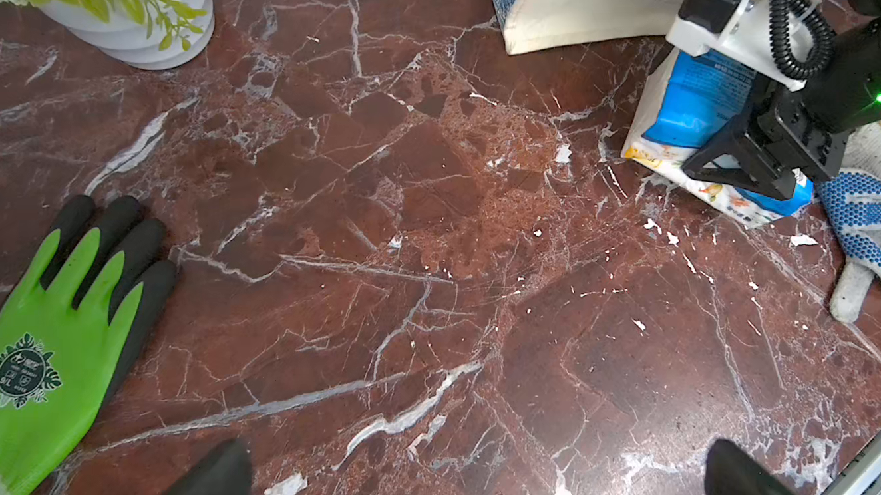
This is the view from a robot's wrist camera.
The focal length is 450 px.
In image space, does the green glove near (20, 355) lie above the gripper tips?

yes

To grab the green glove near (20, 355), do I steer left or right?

left

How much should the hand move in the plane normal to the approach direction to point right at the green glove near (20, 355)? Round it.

left: 0.31 meters / down: 0.13 meters

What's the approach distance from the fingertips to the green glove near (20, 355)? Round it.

around 0.17 meters

